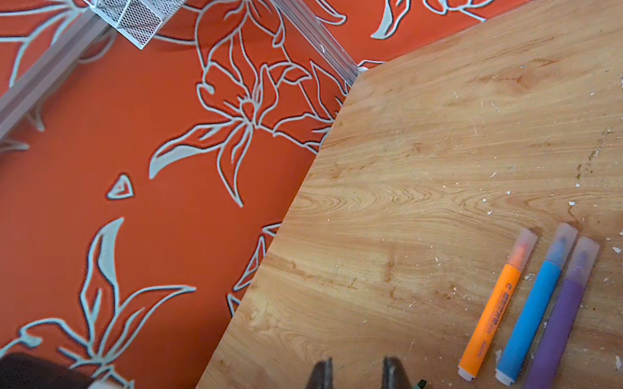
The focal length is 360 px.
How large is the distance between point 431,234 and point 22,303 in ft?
1.854

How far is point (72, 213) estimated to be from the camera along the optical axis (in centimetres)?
58.6

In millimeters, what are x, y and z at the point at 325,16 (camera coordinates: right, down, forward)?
(34, -372, 772)

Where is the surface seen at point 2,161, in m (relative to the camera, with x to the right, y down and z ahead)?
(-0.417, -0.045, 0.547)

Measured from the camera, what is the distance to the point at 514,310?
29.1 cm

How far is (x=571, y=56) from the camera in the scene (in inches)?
14.83

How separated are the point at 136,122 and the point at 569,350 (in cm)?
65.4

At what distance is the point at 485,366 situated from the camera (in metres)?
0.288

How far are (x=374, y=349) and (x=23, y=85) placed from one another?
0.568m

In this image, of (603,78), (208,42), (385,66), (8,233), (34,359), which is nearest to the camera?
(34,359)

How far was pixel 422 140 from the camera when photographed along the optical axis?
51.1cm

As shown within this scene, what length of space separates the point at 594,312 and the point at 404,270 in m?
0.195

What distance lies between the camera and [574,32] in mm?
390

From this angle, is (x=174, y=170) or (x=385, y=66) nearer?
(x=174, y=170)

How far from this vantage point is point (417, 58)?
65.3 centimetres

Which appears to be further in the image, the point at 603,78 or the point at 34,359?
the point at 603,78

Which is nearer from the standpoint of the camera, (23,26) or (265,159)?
(23,26)

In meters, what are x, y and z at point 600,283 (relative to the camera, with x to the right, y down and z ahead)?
(0.224, 0.065, 0.250)

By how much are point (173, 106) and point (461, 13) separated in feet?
1.765

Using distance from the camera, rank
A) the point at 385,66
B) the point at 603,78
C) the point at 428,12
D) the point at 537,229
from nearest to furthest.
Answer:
the point at 537,229 < the point at 603,78 < the point at 428,12 < the point at 385,66

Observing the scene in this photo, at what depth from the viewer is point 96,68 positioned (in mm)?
602

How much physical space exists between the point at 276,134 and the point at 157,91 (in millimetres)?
229

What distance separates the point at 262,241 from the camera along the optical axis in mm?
748
